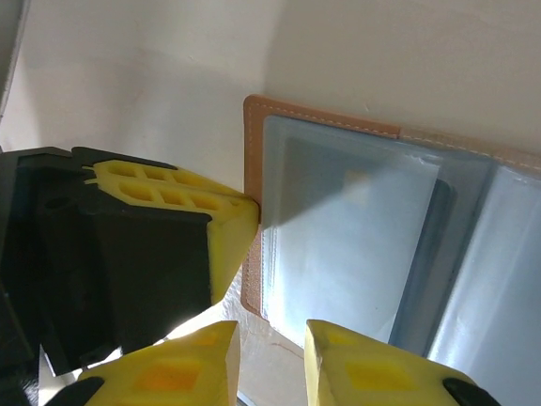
**Question:** How far into the scene is the thin rectangular credit cards near 354,235, counting from the camera?
1) 27 millimeters
2) 121 millimeters
3) 57 millimeters
4) 254 millimeters
**Answer:** 2

**Question:** Depth to the surface at 151,103, please.
1) 181 millimeters
2) 283 millimeters
3) 116 millimeters
**Answer:** 1

**Question:** How far does the surface at 16,298 lie from the point of view of this shot?
1) 77 millimeters
2) 15 millimeters
3) 45 millimeters
4) 26 millimeters
**Answer:** 1

**Question:** Out of the surface at 400,201 and the surface at 281,343, which is closer in?
1) the surface at 281,343
2) the surface at 400,201
**Answer:** 2

**Question:** Find the distance between the surface at 258,157 and the camera.
1) 78 millimeters
2) 42 millimeters
3) 145 millimeters
4) 271 millimeters
**Answer:** 3

